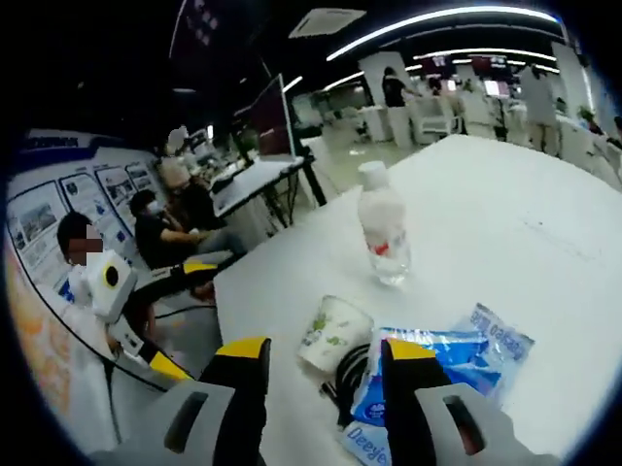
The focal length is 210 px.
How wide does the hand have to open to take the bottle (centimetres)?

~5.2 cm

Camera-to-paper cup range (centimetres)?

~20.9 cm

Between the bottle at 381,206 and the blue packet at 457,349, what's the distance (centimetres)?

~17.8 cm

